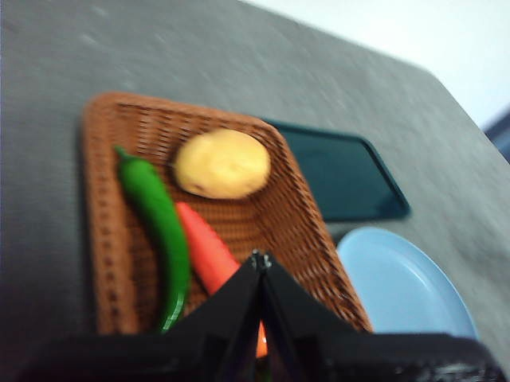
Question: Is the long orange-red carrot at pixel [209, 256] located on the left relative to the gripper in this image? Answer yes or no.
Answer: Yes

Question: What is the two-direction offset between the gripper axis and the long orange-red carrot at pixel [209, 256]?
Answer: Left by 4.2 cm / down by 7.6 cm

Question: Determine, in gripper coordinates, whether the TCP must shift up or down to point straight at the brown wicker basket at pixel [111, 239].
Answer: Down

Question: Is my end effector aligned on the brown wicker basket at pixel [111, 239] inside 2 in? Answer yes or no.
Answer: No

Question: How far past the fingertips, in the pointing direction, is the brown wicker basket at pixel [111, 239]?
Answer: 9.6 cm

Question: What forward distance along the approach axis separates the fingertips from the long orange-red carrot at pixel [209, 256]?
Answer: 14.2 cm

